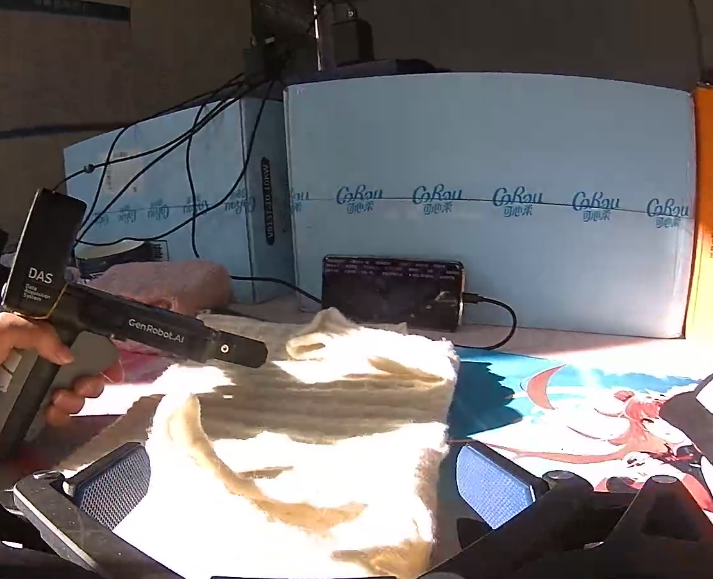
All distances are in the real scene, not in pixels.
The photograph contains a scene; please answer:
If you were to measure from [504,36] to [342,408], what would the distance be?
13.455 ft

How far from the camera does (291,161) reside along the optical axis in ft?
1.756

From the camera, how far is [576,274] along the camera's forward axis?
471mm

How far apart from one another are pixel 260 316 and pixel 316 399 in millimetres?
269

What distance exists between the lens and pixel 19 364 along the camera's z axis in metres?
0.234

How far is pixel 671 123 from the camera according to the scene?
0.406 metres

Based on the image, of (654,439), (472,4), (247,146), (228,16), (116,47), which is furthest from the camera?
(472,4)

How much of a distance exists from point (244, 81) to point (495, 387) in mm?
542

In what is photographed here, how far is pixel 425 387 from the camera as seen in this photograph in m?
0.320

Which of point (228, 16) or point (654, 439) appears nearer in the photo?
point (654, 439)

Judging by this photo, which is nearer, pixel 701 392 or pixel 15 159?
pixel 701 392

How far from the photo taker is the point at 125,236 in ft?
2.358

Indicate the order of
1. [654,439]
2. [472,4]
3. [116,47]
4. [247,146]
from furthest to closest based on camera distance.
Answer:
[472,4]
[116,47]
[247,146]
[654,439]

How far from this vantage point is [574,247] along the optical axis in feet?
1.528

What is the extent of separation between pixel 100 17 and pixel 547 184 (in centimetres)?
262.9

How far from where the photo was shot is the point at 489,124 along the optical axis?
0.464 m

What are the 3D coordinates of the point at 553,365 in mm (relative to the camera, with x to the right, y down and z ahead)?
(177, 64, 399)

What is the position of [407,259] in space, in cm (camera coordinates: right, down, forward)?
(5.5, -3.3, 51.2)

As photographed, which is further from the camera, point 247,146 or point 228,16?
point 228,16

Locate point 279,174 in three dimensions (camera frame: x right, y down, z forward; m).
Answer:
(-0.100, -0.156, 0.627)

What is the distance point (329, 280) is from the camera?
0.541m

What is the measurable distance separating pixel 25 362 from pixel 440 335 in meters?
0.378

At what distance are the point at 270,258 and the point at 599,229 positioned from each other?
0.407m
